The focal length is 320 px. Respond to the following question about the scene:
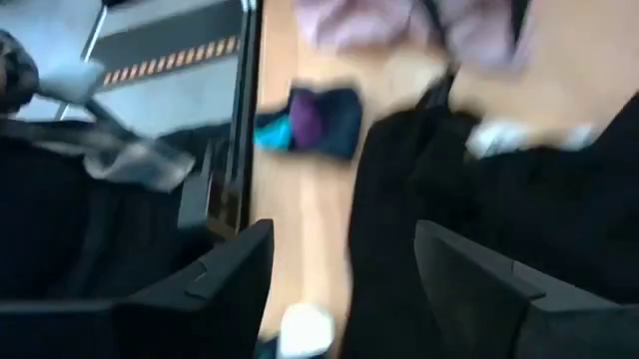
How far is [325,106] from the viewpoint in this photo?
0.30 meters

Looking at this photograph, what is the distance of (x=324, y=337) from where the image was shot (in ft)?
0.74

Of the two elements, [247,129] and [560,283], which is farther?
[247,129]

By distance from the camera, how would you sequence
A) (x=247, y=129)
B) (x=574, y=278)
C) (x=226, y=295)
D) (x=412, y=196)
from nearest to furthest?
(x=226, y=295) → (x=574, y=278) → (x=412, y=196) → (x=247, y=129)

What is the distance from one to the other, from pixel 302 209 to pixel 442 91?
14.9 centimetres

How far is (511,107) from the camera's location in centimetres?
26.8

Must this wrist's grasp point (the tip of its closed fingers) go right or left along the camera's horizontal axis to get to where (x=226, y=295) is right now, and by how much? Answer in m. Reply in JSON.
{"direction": "left", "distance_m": 0.028}

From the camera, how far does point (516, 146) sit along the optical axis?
0.25m

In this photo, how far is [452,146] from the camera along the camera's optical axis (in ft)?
0.71

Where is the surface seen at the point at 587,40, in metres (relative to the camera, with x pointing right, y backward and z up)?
(0.230, -0.277, 0.121)

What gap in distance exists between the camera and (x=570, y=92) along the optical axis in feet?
0.85

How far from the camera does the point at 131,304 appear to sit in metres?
0.04

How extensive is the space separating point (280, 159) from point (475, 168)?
0.560 feet

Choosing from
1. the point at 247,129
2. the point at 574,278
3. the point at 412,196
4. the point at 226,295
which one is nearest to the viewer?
the point at 226,295

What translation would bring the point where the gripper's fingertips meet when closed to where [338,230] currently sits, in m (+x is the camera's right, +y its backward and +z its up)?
(0.004, -0.147, -0.022)

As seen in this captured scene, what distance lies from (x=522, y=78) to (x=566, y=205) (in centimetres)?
15.0

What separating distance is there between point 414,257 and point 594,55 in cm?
23.9

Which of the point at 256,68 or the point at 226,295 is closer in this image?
the point at 226,295

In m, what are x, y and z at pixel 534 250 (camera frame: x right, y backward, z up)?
(0.114, -0.171, -0.038)

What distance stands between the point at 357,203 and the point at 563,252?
12.4 centimetres

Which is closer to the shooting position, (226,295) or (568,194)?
(226,295)

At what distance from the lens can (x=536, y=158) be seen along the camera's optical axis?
191mm

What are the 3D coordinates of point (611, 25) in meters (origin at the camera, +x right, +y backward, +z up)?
(0.251, -0.277, 0.134)

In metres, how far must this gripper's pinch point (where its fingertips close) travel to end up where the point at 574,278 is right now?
0.13

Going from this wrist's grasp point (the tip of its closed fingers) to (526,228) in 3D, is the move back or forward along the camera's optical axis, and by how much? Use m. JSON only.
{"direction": "forward", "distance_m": 0.064}

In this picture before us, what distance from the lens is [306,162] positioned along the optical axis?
295 mm

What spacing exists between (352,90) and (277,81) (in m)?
0.10
